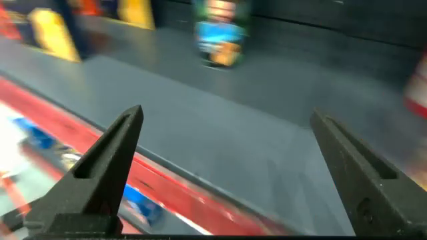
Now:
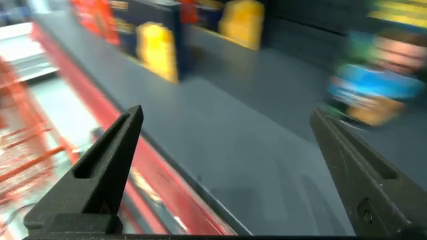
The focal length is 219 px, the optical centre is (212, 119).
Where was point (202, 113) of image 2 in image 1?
[100, 80]
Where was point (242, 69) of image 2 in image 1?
[140, 45]
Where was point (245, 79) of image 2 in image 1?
[141, 52]
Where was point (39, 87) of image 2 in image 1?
out of view
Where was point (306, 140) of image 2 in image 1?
[184, 85]
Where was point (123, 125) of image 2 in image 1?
on the gripper
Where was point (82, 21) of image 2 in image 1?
out of view
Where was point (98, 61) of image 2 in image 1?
out of view
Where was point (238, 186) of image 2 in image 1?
hidden
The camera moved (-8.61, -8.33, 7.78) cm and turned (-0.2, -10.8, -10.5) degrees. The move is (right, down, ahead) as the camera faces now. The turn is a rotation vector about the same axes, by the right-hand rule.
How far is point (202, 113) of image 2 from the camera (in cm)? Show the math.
Same point in image 1: (100, 80)
Lens distortion: small
Corrected for the turn = (100, 80) rotated by (0.2, 10.8, 10.5) degrees = (156, 67)
Shift in x = 156 - 202 = -46 px
Pixels from centre = 156 - 212 = -56 px
Depth = (focal length * move right - pixels from centre * move ahead) / shift = (219 * (-8.61) - (-56) * 7.78) / (-46) = (-1885.59 - (-435.68)) / (-46) = -1449.91 / (-46) = 31.5 cm
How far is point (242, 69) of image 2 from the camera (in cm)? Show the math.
Same point in image 1: (140, 45)
Lens distortion: small
Corrected for the turn = (140, 45) rotated by (0.2, 10.8, 10.5) degrees = (197, 39)
Shift in x = 197 - 242 = -45 px
Pixels from centre = 197 - 212 = -15 px
Depth = (focal length * move right - pixels from centre * move ahead) / shift = (219 * (-8.61) - (-15) * 7.78) / (-45) = (-1885.59 - (-116.7)) / (-45) = -1768.89 / (-45) = 39.3 cm
